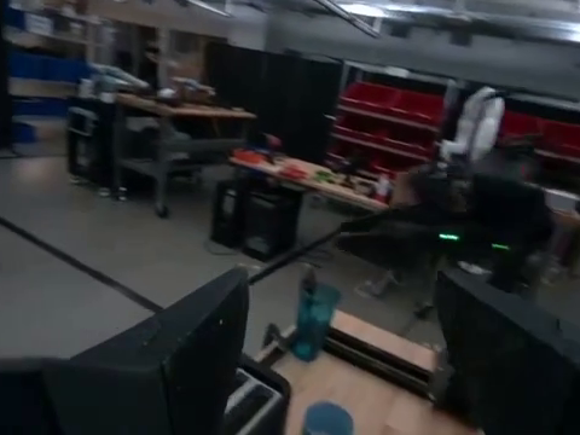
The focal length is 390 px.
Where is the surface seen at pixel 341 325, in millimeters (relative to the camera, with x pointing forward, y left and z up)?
(996, -133, -278)

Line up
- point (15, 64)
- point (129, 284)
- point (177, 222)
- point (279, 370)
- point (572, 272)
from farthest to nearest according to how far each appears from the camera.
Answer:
point (15, 64) > point (572, 272) > point (177, 222) > point (129, 284) > point (279, 370)

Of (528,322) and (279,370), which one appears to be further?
(279,370)

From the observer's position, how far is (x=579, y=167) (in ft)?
12.733

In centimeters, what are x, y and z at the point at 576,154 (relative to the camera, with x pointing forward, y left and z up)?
(390.3, -301.8, 66.9)

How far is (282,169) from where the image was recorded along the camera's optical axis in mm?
3431

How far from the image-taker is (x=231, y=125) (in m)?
4.554

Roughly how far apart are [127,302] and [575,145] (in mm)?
4519

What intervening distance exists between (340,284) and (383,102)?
8.606 feet

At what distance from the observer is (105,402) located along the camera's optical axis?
1.83 inches

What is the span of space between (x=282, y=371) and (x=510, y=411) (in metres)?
0.792

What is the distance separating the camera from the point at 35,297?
237.1 cm

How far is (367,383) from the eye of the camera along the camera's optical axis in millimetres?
817

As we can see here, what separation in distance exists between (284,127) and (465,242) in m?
5.073

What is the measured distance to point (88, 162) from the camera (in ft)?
13.693

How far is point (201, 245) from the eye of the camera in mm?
3399

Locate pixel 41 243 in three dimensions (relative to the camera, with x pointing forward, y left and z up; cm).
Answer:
(299.0, 183.0, -19.2)

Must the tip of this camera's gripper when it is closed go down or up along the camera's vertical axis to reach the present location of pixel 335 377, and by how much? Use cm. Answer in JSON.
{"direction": "down", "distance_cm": 31.8}

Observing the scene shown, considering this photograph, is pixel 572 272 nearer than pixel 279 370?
No

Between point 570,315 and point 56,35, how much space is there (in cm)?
702.5

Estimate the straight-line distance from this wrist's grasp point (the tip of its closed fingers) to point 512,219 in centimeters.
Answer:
38.5

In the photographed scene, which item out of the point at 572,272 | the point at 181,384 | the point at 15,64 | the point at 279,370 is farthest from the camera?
the point at 15,64

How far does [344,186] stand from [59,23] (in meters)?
4.959

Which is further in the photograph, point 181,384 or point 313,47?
point 313,47

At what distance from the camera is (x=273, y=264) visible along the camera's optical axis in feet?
10.835

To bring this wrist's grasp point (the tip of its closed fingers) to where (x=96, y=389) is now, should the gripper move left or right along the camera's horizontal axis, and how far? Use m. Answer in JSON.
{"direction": "left", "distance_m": 0.038}

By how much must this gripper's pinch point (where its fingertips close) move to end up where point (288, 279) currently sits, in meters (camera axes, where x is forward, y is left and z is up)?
(2.981, 0.026, -0.470)
